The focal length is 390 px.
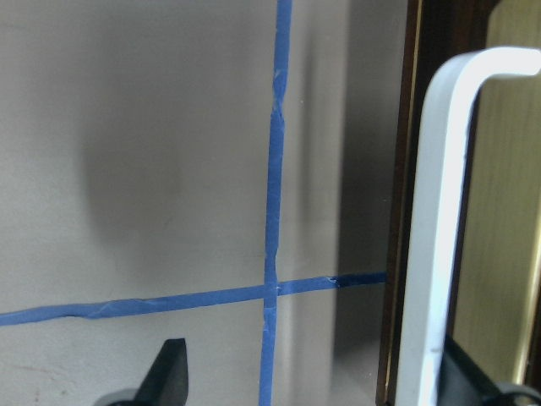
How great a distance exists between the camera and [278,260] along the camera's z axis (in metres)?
0.279

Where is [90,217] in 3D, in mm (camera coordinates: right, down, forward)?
(-106, 8, 229)

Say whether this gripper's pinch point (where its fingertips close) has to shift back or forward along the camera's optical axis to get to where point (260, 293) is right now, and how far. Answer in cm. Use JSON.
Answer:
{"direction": "forward", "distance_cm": 11.8}

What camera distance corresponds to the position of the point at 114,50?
0.217m

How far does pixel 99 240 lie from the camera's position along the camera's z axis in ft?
0.765

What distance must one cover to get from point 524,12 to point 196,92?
0.551 feet

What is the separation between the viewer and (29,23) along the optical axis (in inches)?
7.88

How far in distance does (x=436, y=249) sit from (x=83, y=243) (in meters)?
0.193

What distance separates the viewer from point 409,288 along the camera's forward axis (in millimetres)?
147

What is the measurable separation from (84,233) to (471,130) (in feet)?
0.685

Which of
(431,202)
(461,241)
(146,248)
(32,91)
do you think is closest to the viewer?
(431,202)

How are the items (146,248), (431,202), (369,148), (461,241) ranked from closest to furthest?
(431,202), (461,241), (146,248), (369,148)

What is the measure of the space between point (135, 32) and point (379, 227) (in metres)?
0.214

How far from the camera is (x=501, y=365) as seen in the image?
0.518ft

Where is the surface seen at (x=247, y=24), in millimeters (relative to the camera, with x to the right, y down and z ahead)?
(-16, -110, 240)

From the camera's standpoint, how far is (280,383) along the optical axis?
0.299 meters

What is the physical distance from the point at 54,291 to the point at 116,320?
41mm

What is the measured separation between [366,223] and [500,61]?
17.3 cm

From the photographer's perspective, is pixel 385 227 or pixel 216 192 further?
pixel 385 227

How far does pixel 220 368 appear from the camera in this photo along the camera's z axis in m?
0.279

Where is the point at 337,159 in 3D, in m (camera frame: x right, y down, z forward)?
(0.046, -0.032, 0.280)

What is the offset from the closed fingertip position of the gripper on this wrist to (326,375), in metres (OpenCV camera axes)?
(0.031, 0.079, 0.153)

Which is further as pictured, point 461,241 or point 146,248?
point 146,248

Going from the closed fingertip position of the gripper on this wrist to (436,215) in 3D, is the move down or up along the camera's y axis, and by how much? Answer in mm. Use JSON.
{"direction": "up", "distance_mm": 54}

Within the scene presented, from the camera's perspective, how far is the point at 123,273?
0.242 meters

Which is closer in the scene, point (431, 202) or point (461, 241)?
point (431, 202)

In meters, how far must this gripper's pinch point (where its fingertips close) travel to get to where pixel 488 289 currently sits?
0.080
